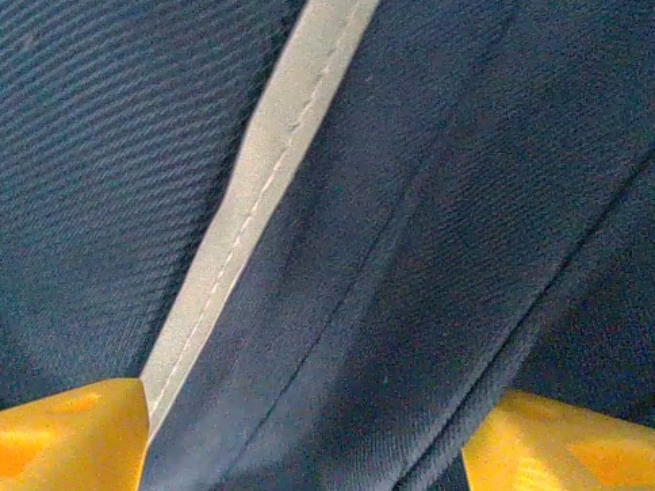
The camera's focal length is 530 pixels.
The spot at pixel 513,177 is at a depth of 8.7cm.
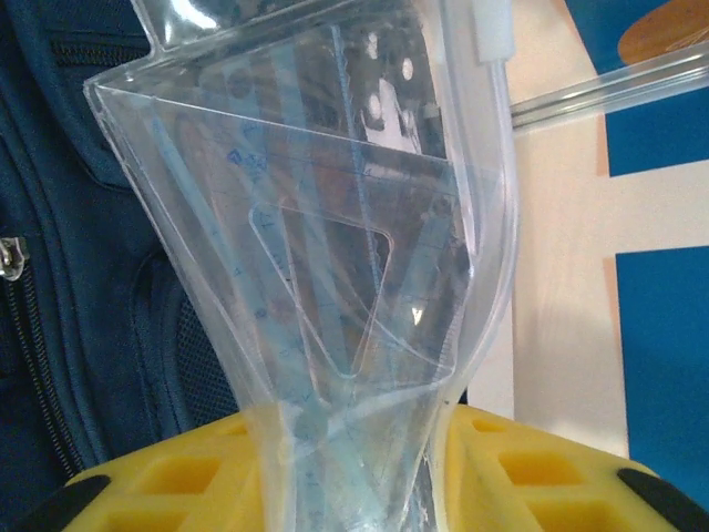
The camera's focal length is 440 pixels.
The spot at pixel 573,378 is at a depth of 60.2cm.
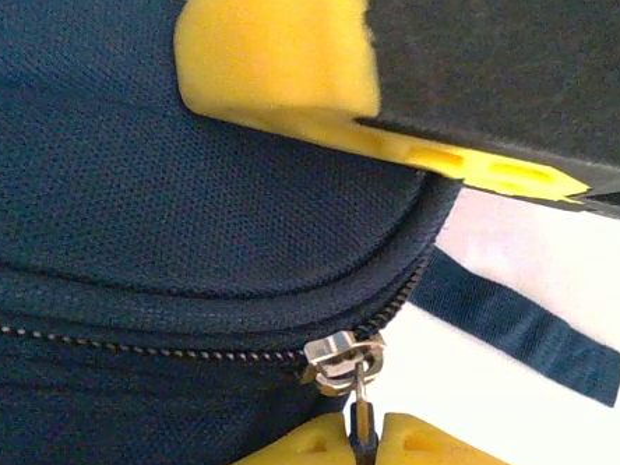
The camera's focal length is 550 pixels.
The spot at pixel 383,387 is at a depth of 19.2cm.
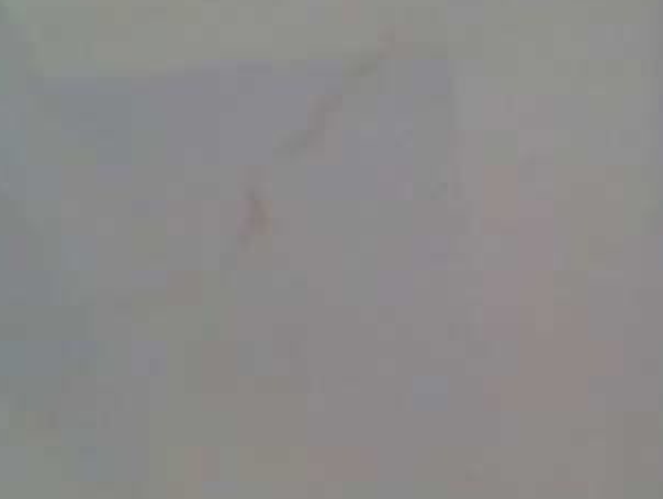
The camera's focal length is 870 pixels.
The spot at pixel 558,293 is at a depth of 18.9cm.
